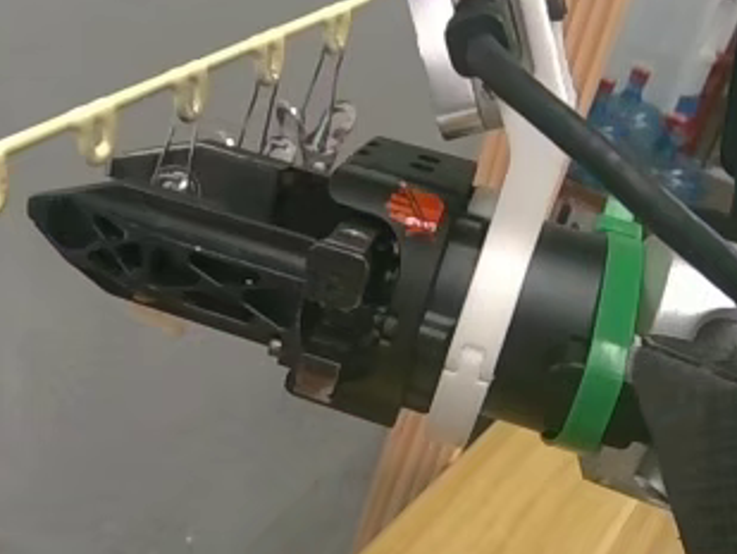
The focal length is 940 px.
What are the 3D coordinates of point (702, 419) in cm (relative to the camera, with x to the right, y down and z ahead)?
(3.3, 1.4, 9.8)

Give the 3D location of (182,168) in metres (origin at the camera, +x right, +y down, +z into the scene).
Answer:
(-0.045, -0.026, 0.218)

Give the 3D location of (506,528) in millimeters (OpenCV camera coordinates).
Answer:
(72, 134, 512)

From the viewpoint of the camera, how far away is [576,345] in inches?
7.95

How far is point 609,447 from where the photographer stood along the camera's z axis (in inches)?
8.29

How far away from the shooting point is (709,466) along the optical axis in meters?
0.096

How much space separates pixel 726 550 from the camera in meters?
0.093

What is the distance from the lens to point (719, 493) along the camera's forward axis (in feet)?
0.310

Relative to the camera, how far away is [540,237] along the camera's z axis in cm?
20.5

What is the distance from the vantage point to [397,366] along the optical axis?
205 millimetres

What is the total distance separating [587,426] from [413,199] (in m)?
0.061

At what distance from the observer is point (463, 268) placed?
203mm

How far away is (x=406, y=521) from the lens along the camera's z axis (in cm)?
49.3

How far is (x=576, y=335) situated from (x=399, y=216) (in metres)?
0.044

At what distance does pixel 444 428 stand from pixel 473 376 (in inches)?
0.60
